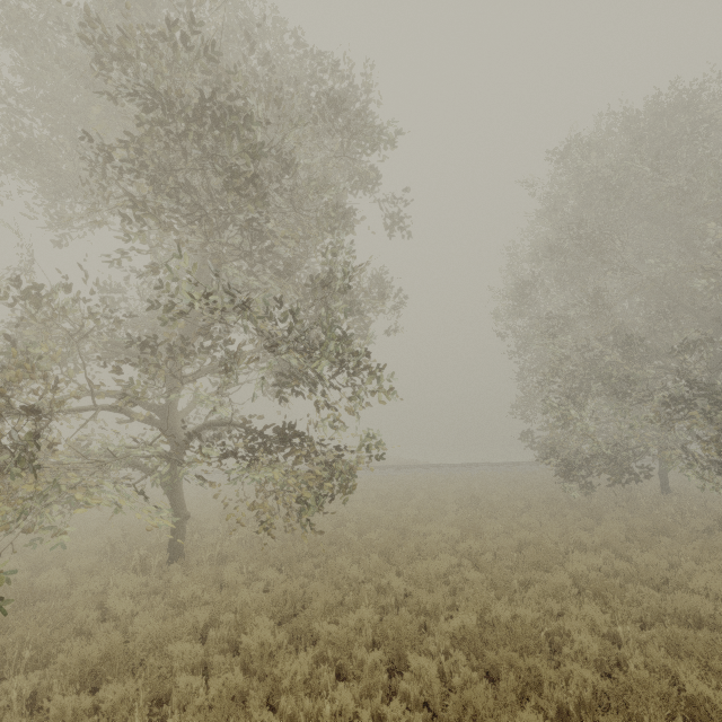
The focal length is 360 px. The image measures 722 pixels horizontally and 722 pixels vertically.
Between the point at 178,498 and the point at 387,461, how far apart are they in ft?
104

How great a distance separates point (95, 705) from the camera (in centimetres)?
492

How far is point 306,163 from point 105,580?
10.8m

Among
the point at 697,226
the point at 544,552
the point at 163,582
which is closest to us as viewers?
the point at 163,582

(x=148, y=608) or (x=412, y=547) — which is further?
(x=412, y=547)

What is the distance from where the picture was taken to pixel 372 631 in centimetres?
651

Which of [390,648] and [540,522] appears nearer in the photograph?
[390,648]

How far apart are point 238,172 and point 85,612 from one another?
8715 millimetres

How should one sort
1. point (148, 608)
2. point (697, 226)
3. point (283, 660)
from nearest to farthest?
point (283, 660), point (148, 608), point (697, 226)

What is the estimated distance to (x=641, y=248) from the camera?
1539cm

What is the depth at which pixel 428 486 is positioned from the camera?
73.5 feet

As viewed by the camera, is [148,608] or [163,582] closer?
[148,608]

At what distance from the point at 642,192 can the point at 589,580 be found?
13683 mm

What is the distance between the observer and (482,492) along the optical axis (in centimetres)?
1981

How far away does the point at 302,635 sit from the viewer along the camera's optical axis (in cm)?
627

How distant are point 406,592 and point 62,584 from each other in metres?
7.72

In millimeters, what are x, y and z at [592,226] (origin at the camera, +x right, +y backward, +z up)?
(9041, -14078, 5257)

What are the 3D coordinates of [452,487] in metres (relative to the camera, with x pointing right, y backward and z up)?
(5.38, -21.14, -7.43)

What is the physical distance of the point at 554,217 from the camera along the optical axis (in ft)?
55.2

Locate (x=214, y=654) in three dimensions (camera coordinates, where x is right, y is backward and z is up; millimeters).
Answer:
(-2270, -5609, -4566)

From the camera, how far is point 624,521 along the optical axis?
527 inches

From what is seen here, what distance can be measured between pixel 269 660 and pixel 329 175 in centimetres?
889

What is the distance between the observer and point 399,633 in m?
5.91
